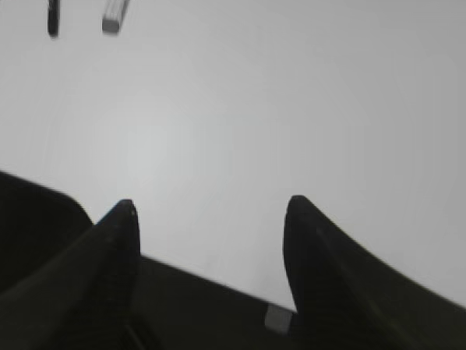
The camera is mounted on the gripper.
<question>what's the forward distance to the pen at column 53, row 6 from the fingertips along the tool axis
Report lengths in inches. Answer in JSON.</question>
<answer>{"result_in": 11.7}</answer>
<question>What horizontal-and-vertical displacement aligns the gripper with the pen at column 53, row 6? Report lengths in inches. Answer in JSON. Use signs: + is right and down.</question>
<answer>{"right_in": -5.9, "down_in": -1.7}</answer>
